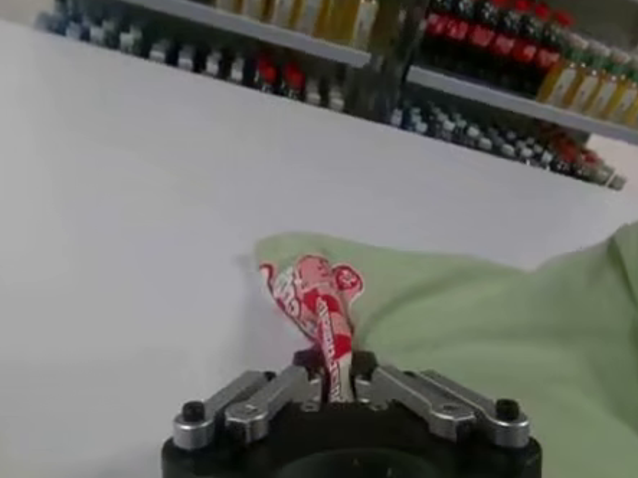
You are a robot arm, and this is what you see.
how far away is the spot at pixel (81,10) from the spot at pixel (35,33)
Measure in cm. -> 106cm
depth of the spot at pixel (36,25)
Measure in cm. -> 121cm
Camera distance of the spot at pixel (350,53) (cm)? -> 126cm
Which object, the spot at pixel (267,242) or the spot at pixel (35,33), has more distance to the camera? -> the spot at pixel (35,33)
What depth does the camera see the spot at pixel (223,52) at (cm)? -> 143cm
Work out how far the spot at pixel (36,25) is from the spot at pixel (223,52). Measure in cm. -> 50cm
